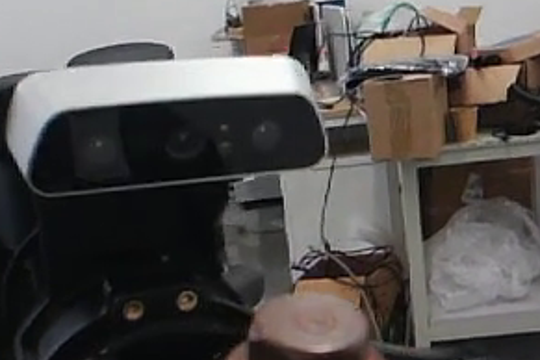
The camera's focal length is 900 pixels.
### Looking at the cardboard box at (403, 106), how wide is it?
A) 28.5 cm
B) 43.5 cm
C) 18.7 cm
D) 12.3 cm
C

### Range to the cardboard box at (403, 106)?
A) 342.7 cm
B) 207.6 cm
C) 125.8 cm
B

